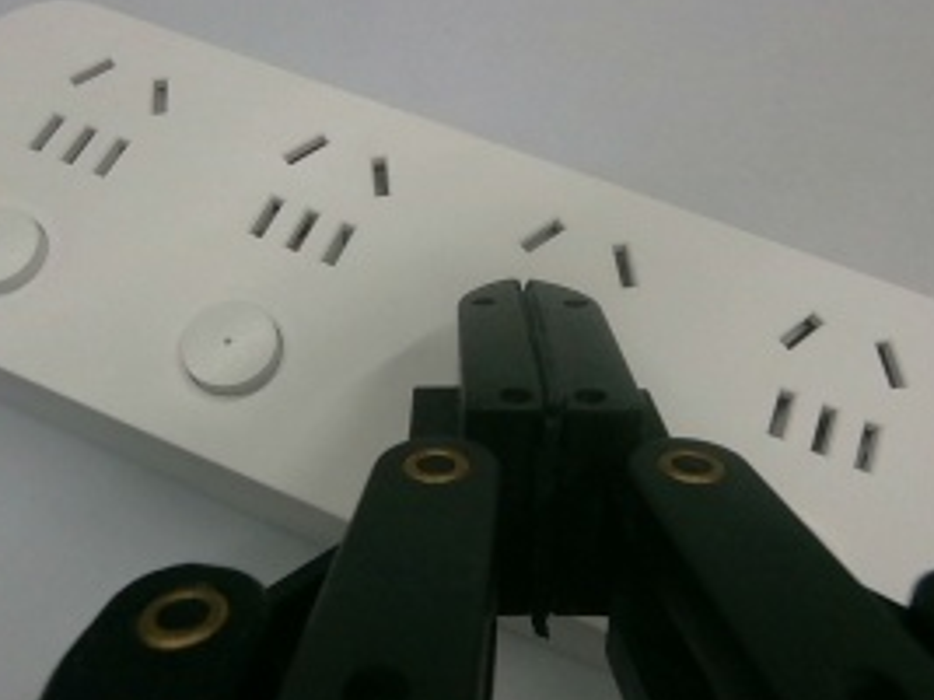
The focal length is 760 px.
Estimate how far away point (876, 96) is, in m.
0.173
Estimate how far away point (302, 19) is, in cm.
18.1
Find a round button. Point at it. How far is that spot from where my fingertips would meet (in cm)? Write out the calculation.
Where the fingertips would meet: pixel (502, 352), depth ~ 10.8 cm
Round button: pixel (236, 341), depth ~ 11.3 cm
Forward = object depth - fingertip depth = 11.3 - 10.8 = 0.5 cm
Right of the fingertips ~ -3.9 cm
Down from the fingertips ~ -0.2 cm
Distance = sqrt(forward**2 + right**2 + down**2) = sqrt(0.5**2 + (-3.9)**2 + (-0.2)**2) = 3.9 cm
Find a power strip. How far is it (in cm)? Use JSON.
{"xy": [162, 236], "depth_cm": 12.2}
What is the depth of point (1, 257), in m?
0.117
